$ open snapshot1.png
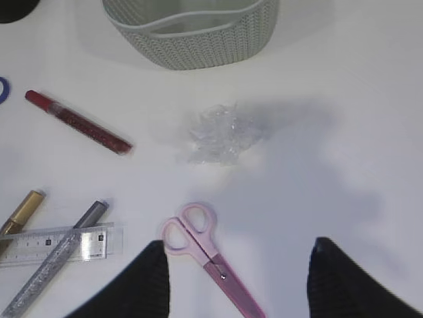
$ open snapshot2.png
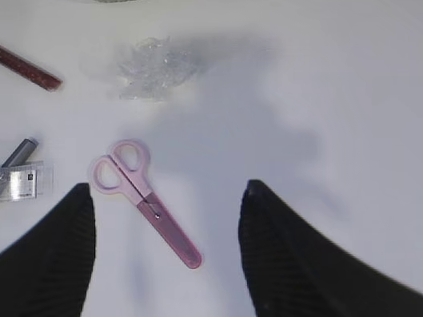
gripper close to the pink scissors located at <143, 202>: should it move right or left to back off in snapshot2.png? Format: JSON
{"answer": "right"}
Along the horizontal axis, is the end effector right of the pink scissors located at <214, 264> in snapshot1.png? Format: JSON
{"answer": true}
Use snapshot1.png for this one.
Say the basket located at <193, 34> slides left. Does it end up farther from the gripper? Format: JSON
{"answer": true}
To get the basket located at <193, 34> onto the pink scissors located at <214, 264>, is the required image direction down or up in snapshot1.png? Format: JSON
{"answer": "down"}
